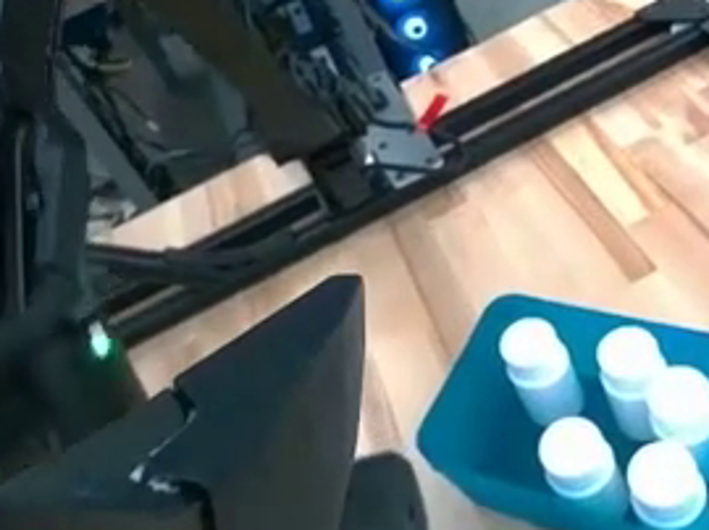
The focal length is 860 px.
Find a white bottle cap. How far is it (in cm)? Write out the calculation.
Position in the image: (576, 457)
Opposite edges: (557, 421), (592, 491)
Span in the image = sqrt((592 - 557)^2 + (491 - 421)^2) = 78 px
Real span ≈ 4.2 cm
Depth = focal length * real span / span in the image = 860 * 4.2 / 78 = 46.3 cm
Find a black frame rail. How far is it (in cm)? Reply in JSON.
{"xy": [681, 27], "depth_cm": 81.3}
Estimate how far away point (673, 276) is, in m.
0.626
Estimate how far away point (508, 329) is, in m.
0.566
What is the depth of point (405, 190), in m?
0.775
